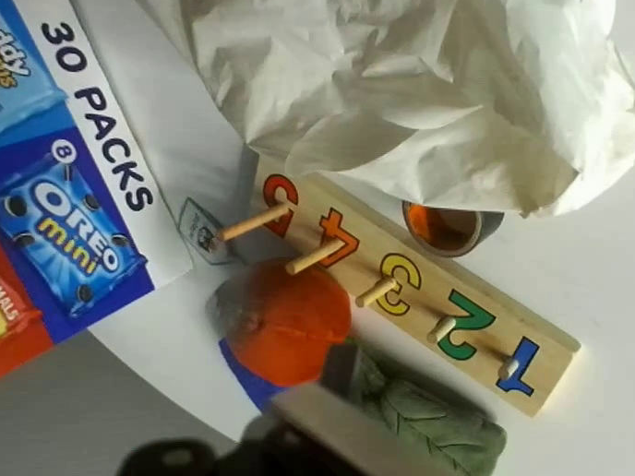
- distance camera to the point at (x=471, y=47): 28.7 cm
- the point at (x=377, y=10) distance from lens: 32.4 cm
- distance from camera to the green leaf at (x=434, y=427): 38.9 cm
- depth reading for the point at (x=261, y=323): 38.2 cm
